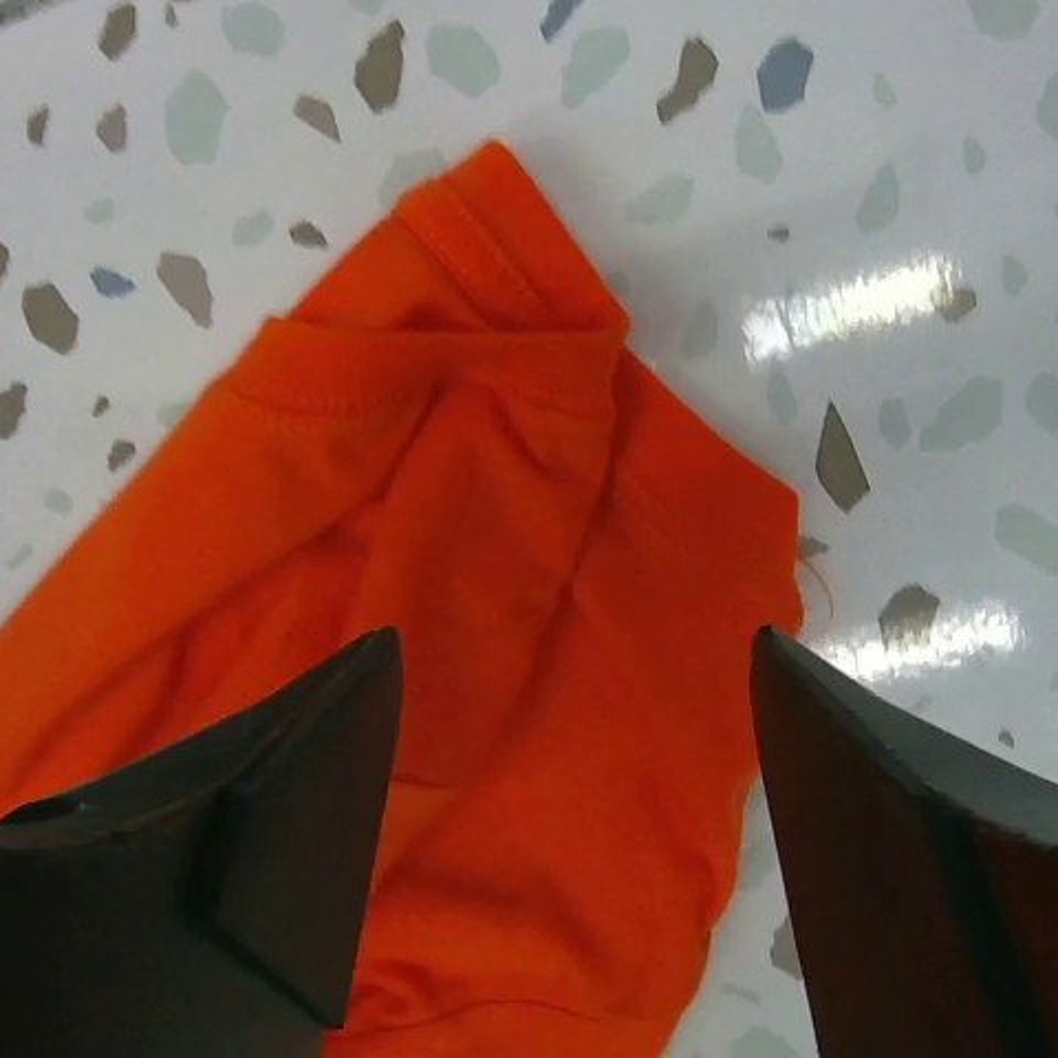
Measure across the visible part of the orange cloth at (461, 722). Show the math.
Physical span ≈ 19.3 cm
Edges: (156, 456), (708, 937)
Apparent span = sqrt((708 - 156)^2 + (937 - 456)^2) = 732 px
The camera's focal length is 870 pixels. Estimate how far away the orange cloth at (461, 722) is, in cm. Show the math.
Distance = focal length * physical span / apparent span = 870 * 19.3 / 732 = 22.9 cm
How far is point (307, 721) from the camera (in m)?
0.100
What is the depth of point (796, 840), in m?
0.119
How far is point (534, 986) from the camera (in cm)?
24.5
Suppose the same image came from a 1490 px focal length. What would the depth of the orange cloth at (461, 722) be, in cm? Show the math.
Distance = focal length * physical span / apparent span = 1490 * 19.3 / 732 = 39.3 cm
